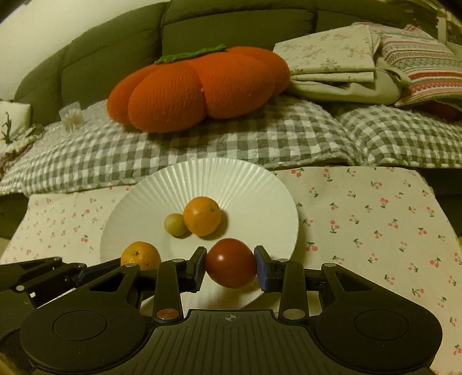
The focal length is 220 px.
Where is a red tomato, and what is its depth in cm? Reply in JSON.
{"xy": [230, 262], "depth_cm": 11.9}
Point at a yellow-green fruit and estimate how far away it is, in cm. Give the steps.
Position in the image: (173, 224)
Edges: (164, 228), (184, 222)
Span in the image = √((184 - 164)² + (228 - 222)²) = 21 px
Physical span ≈ 2.4 cm
Distance = focal length × physical span / span in the image = 220 × 2.4 / 21 = 25.1 cm
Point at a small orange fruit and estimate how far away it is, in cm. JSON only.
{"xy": [141, 253], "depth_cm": 15.5}
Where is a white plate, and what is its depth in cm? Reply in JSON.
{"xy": [259, 207], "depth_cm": 23.0}
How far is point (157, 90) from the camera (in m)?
0.272
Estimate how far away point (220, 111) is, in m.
0.297
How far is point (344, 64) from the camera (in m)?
0.341
